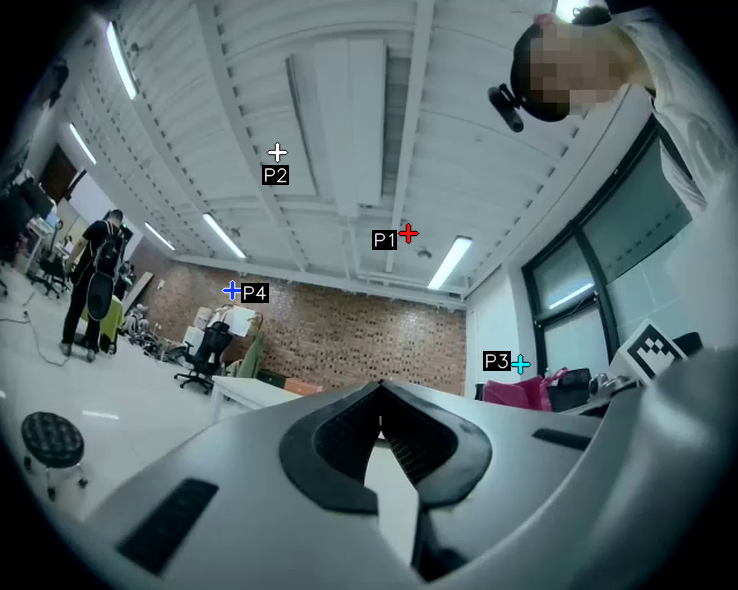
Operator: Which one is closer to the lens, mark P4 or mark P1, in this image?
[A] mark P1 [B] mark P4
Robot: [A] mark P1
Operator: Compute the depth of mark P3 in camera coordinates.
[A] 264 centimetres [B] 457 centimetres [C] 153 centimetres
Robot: [C] 153 centimetres
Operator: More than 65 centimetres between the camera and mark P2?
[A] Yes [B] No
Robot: [A] Yes
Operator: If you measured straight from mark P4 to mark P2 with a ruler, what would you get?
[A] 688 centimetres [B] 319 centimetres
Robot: [B] 319 centimetres
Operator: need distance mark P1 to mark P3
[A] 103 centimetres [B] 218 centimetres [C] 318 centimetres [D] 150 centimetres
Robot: [B] 218 centimetres
